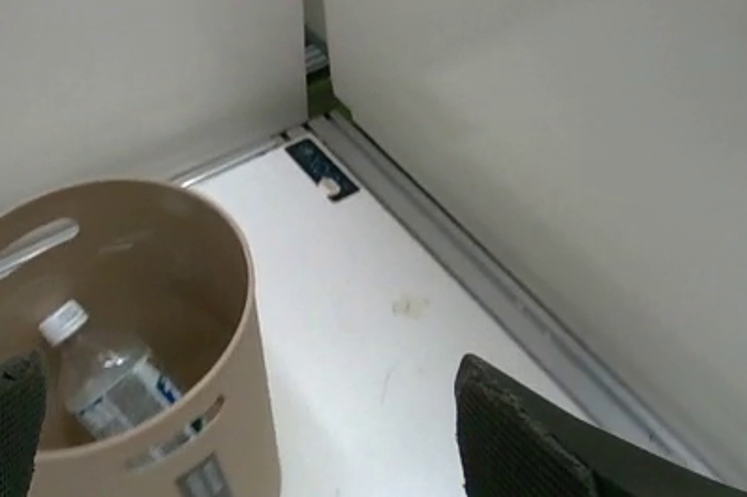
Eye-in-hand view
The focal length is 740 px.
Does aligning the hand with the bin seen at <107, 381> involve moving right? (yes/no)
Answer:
No
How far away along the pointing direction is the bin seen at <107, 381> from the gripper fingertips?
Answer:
About 176 mm
